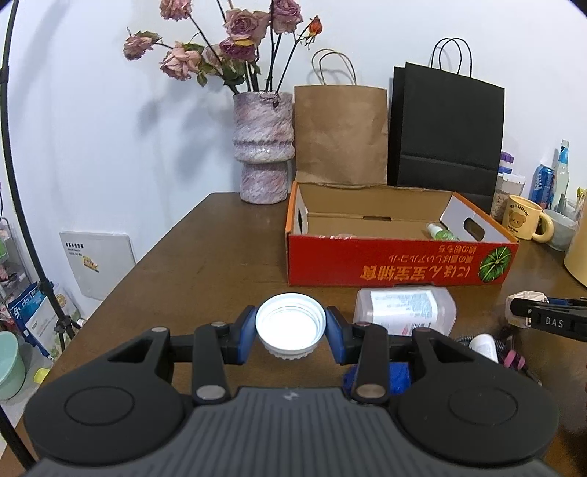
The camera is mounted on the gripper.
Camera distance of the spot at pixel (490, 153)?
472 millimetres
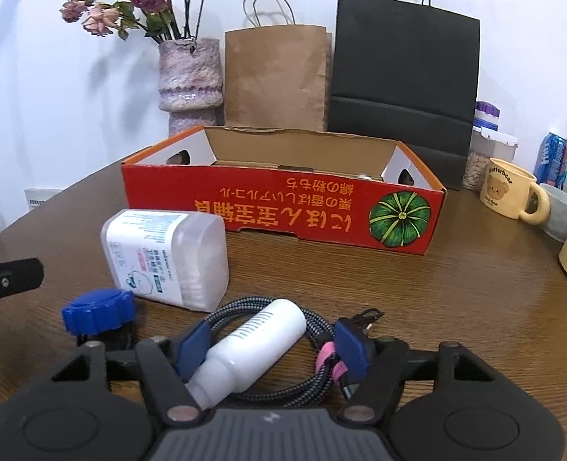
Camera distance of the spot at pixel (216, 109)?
601 millimetres
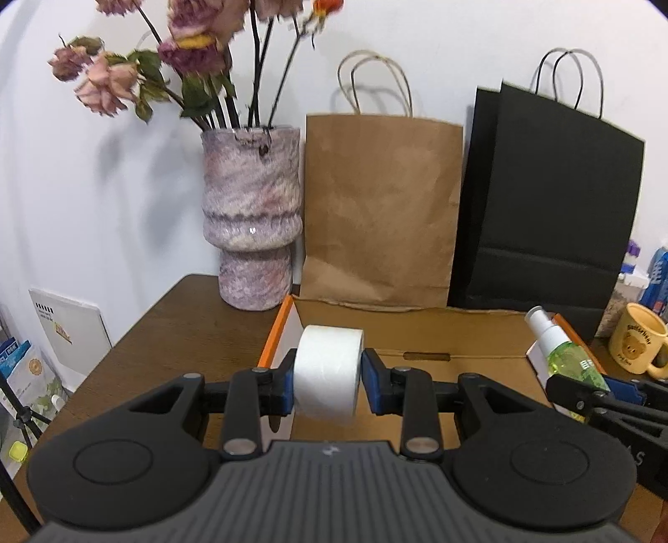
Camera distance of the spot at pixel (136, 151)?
457 millimetres
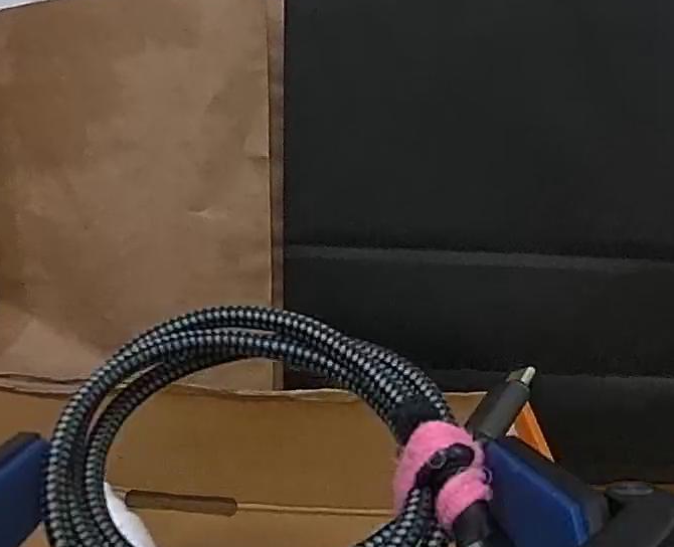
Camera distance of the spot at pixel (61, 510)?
130 millimetres
